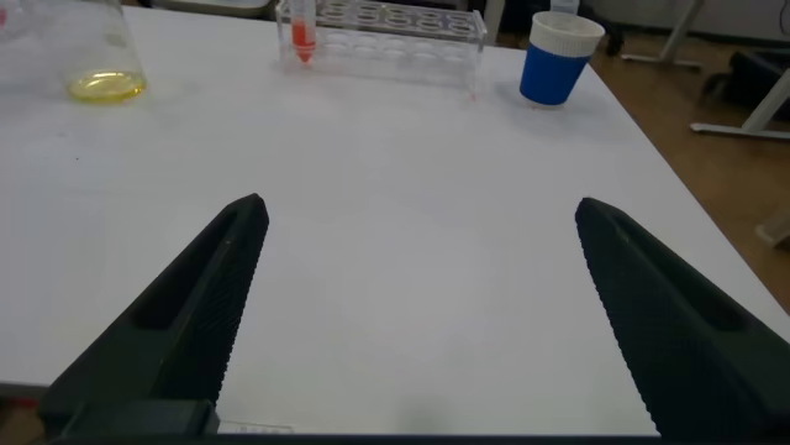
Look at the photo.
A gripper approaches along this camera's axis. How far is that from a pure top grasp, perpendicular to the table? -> 46 degrees
